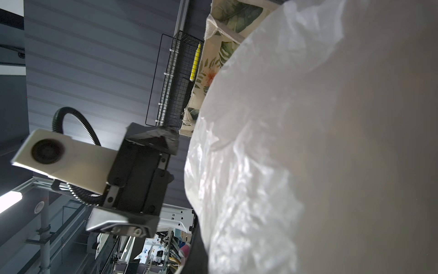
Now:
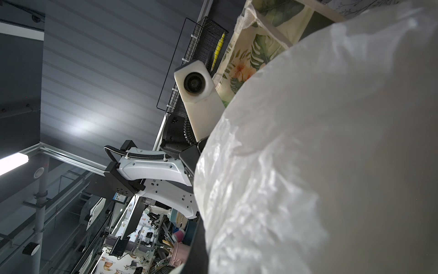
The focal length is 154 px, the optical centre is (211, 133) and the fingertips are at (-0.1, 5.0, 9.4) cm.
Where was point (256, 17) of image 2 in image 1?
[217, 26]
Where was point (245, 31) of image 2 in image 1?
[209, 40]
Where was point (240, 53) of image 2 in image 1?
[209, 62]
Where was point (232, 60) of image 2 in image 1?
[202, 69]
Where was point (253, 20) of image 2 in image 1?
[214, 30]
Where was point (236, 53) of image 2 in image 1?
[204, 63]
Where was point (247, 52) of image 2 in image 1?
[216, 60]
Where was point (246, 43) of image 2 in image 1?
[212, 52]
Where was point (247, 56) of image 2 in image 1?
[216, 64]
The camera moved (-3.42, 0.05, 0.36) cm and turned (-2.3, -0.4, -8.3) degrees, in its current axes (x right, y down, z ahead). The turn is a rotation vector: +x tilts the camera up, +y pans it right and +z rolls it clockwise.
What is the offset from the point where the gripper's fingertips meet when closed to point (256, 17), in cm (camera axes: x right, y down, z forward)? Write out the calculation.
Match in image 1: (217, 26)
Lens distortion: small, but non-square pixels can throw off triangulation
Estimated depth ≈ 23.2 cm
Right of the camera ≈ 7.0 cm
Down from the camera ≈ -16.5 cm
Offset = (right, down, depth) − fingertips = (7.0, -16.5, 23.2) − (-0.1, 5.0, 9.4) = (7.1, -21.5, 13.8) cm
Between the fingers? no
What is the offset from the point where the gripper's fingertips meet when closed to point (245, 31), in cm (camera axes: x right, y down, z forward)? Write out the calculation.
Match in image 1: (209, 40)
Lens distortion: small
Corrected for the turn = (209, 40) rotated by (2.3, 0.4, 8.3) degrees = (224, 32)
Shift in x = 224 − 245 = -21 px
Pixels from centre = 224 − 211 = 13 px
Depth = (focal length × move right − pixels from centre × move ahead) / shift = (154 × (-3.42) − 13 × 0.36) / (-21) = (-526.68 − 4.68) / (-21) = -531.36 / (-21) = 25.3 cm
Right of the camera ≈ 5.7 cm
Down from the camera ≈ -15.8 cm
Offset = (right, down, depth) − fingertips = (5.7, -15.8, 25.3) − (-0.1, 5.0, 9.4) = (5.8, -20.8, 15.9) cm
Between the fingers? no
